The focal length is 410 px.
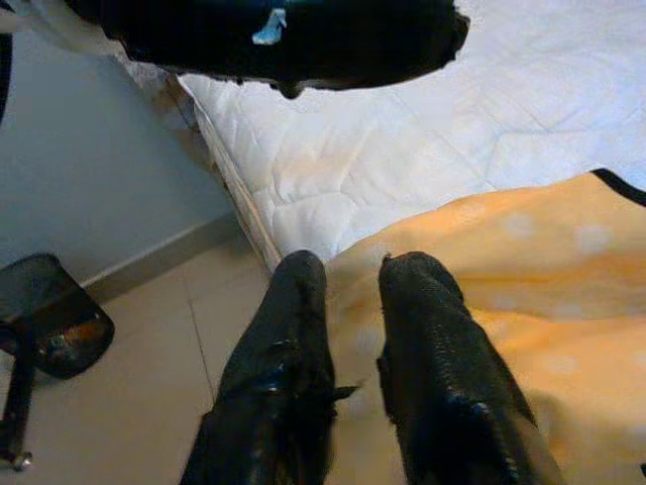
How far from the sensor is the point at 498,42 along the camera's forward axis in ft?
1.328

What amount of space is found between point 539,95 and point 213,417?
0.353m

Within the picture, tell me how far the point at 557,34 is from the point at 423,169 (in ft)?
0.707

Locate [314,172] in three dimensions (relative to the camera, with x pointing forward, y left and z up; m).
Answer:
(0.363, 0.008, 0.059)

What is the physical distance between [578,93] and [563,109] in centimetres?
2.3

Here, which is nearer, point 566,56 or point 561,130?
point 561,130

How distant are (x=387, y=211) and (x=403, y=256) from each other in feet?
0.628

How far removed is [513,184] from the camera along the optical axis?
0.875 ft

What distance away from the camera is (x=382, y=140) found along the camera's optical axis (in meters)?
0.349

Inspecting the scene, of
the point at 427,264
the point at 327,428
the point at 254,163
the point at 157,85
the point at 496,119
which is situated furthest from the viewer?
the point at 157,85

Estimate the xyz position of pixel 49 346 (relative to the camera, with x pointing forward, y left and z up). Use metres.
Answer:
(1.153, 0.779, -0.305)

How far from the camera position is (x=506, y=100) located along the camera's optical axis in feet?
1.094

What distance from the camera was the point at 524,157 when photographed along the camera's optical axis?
281 millimetres

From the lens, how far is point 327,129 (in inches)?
15.53

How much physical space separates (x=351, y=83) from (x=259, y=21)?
0.84 inches

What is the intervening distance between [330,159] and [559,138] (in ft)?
0.581

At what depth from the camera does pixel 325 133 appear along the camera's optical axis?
1.283ft

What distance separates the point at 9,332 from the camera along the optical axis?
111.9 centimetres

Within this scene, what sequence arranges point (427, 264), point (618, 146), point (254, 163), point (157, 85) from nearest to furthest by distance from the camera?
point (427, 264), point (618, 146), point (254, 163), point (157, 85)

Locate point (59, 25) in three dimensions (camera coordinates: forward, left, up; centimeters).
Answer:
(8.4, 5.5, 4.4)

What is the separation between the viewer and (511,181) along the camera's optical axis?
0.269m

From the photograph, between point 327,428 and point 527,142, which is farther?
point 527,142

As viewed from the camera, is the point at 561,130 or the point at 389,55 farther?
the point at 561,130
